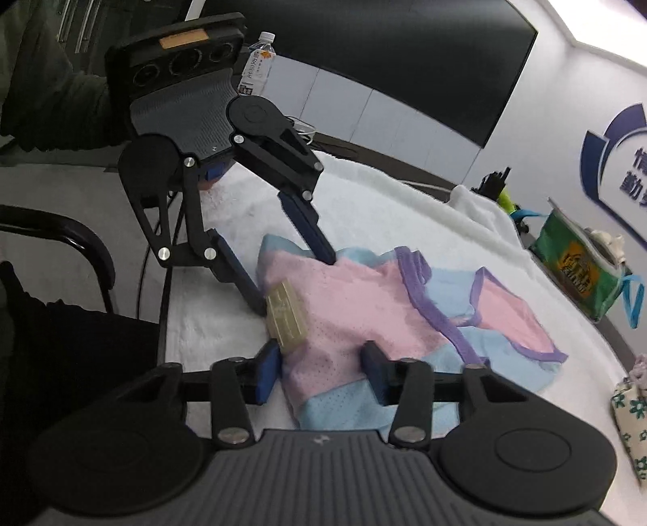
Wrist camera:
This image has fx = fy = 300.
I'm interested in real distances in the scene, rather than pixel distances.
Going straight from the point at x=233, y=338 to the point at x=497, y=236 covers 21 inches.
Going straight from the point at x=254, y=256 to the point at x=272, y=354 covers 5 inches.
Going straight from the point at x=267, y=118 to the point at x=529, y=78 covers 119 inches.
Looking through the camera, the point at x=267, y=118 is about 8 inches away.
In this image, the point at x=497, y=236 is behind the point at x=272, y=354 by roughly 15 inches.
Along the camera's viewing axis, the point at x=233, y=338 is 7 inches out.
